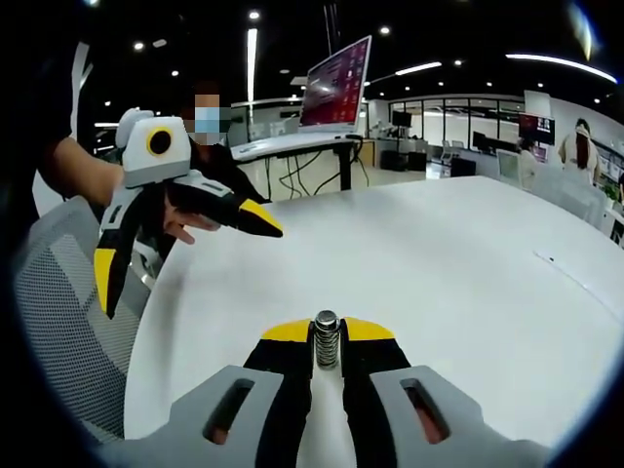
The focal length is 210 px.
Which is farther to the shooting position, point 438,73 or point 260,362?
point 438,73

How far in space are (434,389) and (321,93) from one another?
625 millimetres

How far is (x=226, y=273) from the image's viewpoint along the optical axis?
24.8cm

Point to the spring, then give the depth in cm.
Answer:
[327, 343], 11.5 cm

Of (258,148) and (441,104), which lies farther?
(441,104)

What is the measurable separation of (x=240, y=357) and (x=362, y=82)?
470 mm

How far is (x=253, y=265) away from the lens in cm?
26.4

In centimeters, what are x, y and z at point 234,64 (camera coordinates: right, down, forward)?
(-176.3, -337.7, 295.9)

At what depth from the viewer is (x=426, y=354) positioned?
0.129m

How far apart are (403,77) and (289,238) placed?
19.681 ft

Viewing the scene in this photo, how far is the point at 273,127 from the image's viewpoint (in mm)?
4988

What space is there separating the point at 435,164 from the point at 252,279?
5775mm

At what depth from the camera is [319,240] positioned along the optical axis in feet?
1.040

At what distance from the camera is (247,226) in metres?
0.186

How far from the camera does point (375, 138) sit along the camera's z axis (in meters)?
4.584

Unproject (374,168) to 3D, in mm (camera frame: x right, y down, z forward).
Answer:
(1334, -1515, 4828)

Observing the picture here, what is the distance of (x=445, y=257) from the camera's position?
9.68 inches

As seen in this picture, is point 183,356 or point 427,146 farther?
point 427,146
